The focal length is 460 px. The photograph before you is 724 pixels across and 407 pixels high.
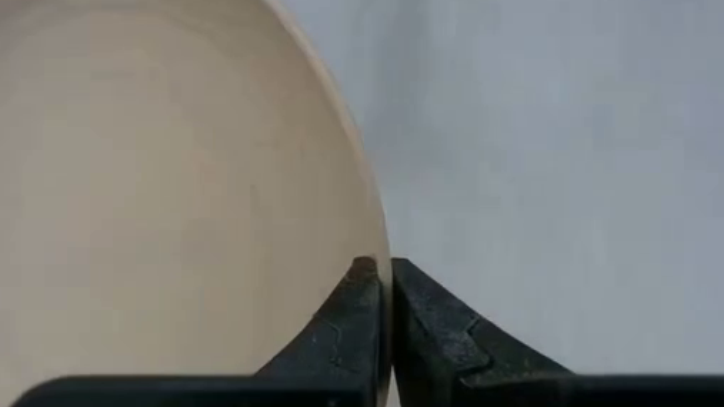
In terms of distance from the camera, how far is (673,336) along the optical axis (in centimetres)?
24.9

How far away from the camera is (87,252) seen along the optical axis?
0.145m

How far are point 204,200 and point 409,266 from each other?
70mm

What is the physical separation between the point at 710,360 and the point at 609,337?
0.049 m

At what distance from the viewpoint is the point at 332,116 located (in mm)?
119

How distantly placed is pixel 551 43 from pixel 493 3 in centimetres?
5.3

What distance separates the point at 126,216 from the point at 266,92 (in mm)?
61

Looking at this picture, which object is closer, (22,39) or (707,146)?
(22,39)

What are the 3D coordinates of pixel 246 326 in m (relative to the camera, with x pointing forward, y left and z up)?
(0.134, 0.034, -0.036)

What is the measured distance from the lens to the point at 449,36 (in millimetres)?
335

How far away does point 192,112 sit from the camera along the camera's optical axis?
134 millimetres

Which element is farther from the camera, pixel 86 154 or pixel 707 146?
pixel 707 146

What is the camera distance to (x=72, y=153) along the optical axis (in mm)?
140

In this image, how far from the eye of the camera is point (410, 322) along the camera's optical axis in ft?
0.263

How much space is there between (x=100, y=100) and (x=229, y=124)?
42mm

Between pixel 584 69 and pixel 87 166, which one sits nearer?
pixel 87 166

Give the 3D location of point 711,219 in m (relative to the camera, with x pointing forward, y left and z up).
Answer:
(0.269, -0.199, -0.009)

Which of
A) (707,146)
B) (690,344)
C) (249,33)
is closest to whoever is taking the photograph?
(249,33)

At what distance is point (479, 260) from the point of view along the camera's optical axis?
0.895 feet

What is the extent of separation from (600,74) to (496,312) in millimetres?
176

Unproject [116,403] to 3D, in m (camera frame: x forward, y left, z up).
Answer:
(0.033, 0.018, -0.015)

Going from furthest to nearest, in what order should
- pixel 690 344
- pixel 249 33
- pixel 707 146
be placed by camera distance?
pixel 707 146, pixel 690 344, pixel 249 33

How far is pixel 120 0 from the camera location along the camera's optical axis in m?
0.127
